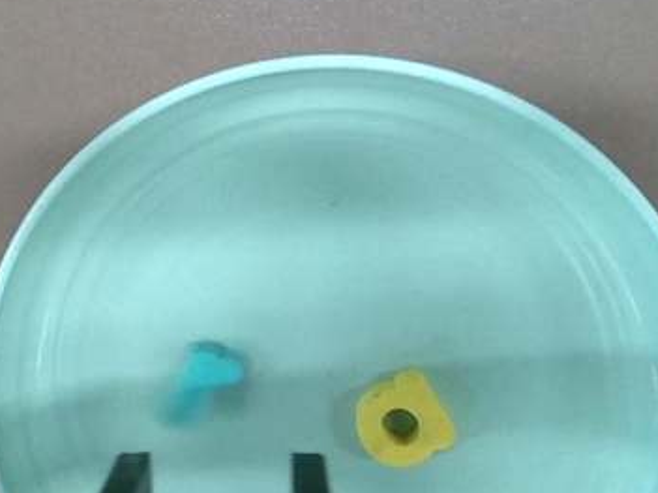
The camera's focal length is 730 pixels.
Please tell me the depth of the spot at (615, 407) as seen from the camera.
0.206 metres.
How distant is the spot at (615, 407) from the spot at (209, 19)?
0.154 metres.
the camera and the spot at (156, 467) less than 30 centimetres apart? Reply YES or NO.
YES.
